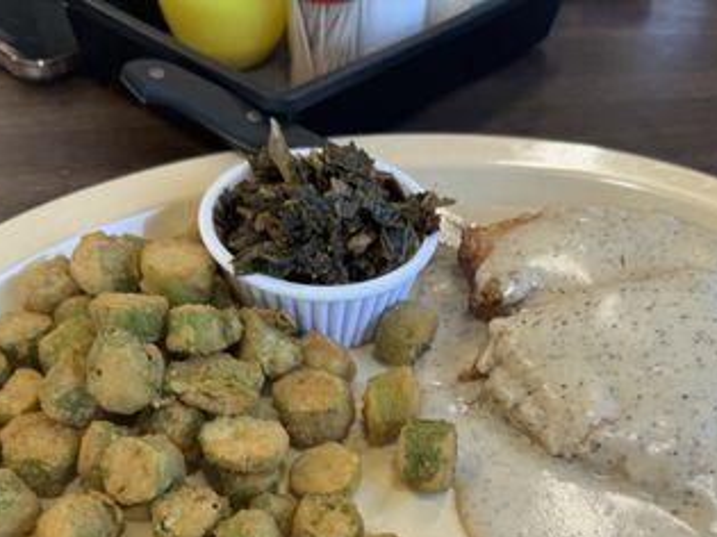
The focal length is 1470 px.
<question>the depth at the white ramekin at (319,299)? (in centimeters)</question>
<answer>Around 46.6 centimetres</answer>
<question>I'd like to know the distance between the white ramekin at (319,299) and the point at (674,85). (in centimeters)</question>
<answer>Around 25.9 centimetres</answer>
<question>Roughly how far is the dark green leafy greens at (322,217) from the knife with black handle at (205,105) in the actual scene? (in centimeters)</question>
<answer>Around 8.5 centimetres</answer>
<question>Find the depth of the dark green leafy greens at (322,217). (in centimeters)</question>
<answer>Around 46.1 centimetres</answer>
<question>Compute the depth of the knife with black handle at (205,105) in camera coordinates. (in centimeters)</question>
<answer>Around 51.6 centimetres</answer>
